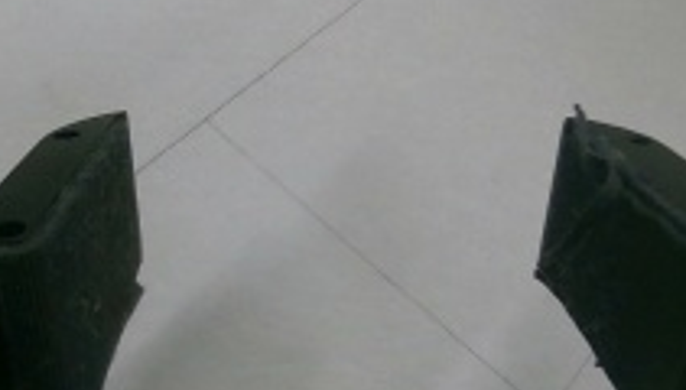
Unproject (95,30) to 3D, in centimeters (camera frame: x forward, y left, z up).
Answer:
(15.7, 5.6, 3.7)

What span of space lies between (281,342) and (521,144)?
72mm

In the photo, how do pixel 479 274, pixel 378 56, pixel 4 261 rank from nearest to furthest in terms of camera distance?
pixel 4 261 → pixel 479 274 → pixel 378 56

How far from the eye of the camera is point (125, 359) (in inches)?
4.82

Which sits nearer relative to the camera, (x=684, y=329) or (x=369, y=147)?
(x=684, y=329)

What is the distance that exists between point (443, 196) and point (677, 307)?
0.247 ft

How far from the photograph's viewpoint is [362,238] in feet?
0.470

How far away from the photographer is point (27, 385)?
77 mm

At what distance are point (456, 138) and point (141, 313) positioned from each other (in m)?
0.078

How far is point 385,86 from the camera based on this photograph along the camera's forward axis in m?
0.164

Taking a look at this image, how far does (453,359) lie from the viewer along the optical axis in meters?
0.134

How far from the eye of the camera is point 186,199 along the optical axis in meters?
0.141

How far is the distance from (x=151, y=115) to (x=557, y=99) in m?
0.094

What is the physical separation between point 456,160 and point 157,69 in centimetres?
6.9

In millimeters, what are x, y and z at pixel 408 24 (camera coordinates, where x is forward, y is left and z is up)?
(174, -15, 41)

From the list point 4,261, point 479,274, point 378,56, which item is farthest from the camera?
point 378,56

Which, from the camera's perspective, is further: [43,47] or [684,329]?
[43,47]

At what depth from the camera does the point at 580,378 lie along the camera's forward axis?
0.448 feet

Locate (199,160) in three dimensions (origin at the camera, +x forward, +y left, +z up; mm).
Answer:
(145, 30, 7)

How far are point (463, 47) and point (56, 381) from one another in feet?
0.416

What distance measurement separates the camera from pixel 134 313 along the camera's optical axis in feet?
0.416

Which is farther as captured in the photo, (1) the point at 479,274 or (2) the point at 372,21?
(2) the point at 372,21

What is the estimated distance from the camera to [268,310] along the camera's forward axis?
13.2cm
